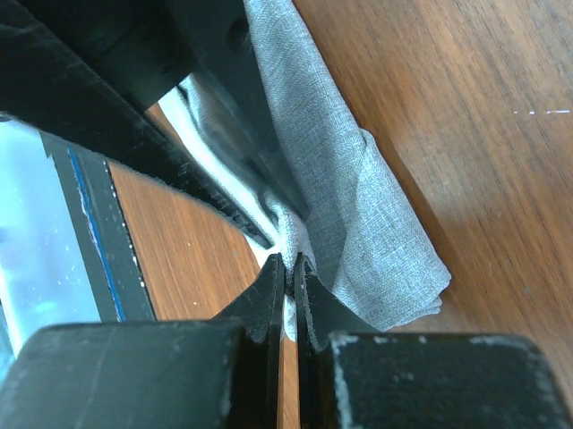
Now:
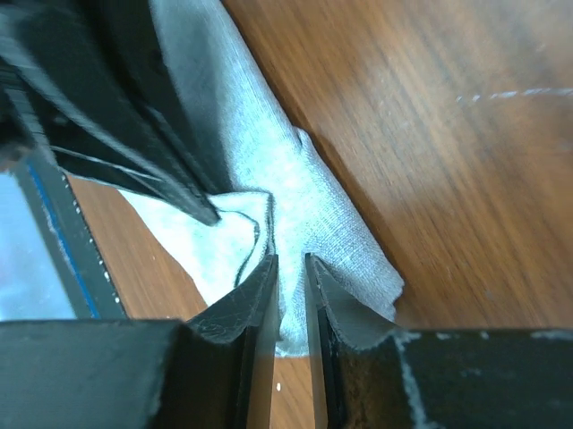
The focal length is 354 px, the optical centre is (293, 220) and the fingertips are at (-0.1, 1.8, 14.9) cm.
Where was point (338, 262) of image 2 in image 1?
[391, 251]
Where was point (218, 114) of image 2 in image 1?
[282, 110]
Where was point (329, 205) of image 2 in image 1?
[388, 198]
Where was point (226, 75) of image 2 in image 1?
[299, 75]
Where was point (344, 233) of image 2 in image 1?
[399, 226]
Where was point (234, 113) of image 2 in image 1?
[301, 111]
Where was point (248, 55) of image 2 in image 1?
[320, 59]
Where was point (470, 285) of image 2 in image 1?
[510, 281]
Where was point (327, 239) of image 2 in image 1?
[382, 230]
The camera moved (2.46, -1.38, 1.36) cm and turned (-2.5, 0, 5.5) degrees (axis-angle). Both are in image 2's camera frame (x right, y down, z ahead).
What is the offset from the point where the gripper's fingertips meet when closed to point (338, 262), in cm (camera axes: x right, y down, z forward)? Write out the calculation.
Match in image 1: (391, 251)
Lens distortion: small
Corrected for the turn = (391, 251) rotated by (2.5, 0, -5.5) degrees = (393, 226)
Parallax in x = 393 - 338 = 55 px
Pixels from centre = 393 - 293 = 100 px
Depth = (focal length * move right - pixels from centre * move ahead) / parallax = (354 * 2.46 - 100 * 1.36) / 55 = (870.84 - 136) / 55 = 734.84 / 55 = 13.4 cm
Right of the camera = (x - centre x) * depth / focal length = (338 - 293) * 13.4 / 354 = 1.7 cm
Down from the camera = (y - centre y) * depth / focal length = (262 - 220) * 13.4 / 354 = 1.6 cm
Offset = (right, down, depth) - fingertips = (1.7, 1.6, 13.4) - (-0.1, 1.8, 14.9) = (1.8, -0.2, -1.5) cm
Is that point where the fingertips would close? maybe
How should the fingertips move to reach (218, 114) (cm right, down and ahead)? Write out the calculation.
Match in image 1: (282, 110)
Lens distortion: small
Corrected for the turn = (282, 110) rotated by (2.5, 0, -5.5) degrees = (270, 94)
Parallax in x = 270 - 218 = 52 px
Pixels from centre = 270 - 293 = -23 px
Depth = (focal length * move right - pixels from centre * move ahead) / parallax = (354 * 2.46 - (-23) * 1.36) / 52 = (870.84 - (-31.28)) / 52 = 902.12 / 52 = 17.3 cm
Right of the camera = (x - centre x) * depth / focal length = (218 - 293) * 17.3 / 354 = -3.7 cm
Down from the camera = (y - centre y) * depth / focal length = (114 - 220) * 17.3 / 354 = -5.2 cm
Offset = (right, down, depth) - fingertips = (-3.7, -5.2, 17.3) - (-0.1, 1.8, 14.9) = (-3.6, -7.0, 2.4) cm
Is that point where the fingertips would close? no
